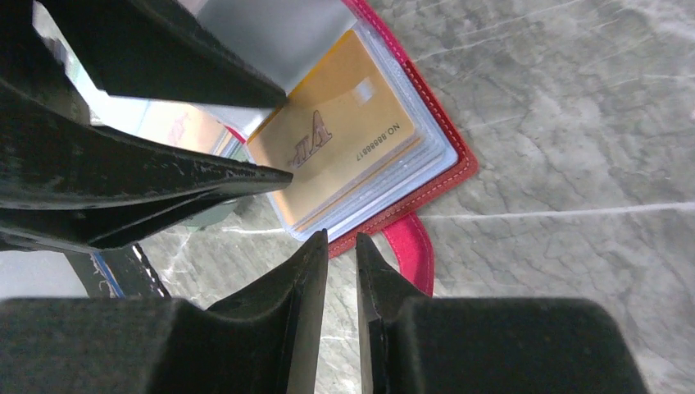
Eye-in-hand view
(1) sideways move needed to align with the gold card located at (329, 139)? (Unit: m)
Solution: left by 0.006 m
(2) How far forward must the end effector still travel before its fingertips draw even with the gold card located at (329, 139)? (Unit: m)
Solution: around 0.045 m
